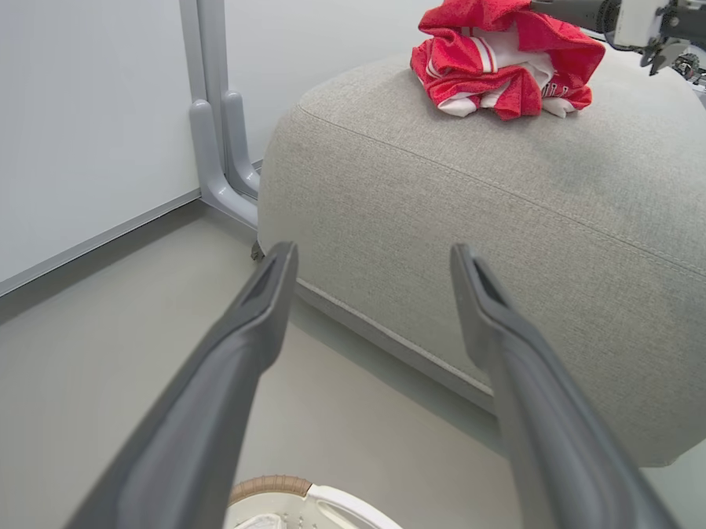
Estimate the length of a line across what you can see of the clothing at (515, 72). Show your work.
Actual size ≈ 17.6 cm
Edge pixels: (443, 0), (560, 117)
Size in pixels = √((560 - 443)² + (117 - 0)²) = 165 px
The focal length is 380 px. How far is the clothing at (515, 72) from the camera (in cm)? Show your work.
Depth = focal length · actual size / size in pixels = 380 · 17.6 / 165 = 40.5 cm
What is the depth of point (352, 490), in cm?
42.3
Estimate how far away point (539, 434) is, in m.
0.062
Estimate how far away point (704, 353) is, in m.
0.301
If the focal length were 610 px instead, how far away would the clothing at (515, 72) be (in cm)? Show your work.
Depth = focal length · actual size / size in pixels = 610 · 17.6 / 165 = 65.1 cm
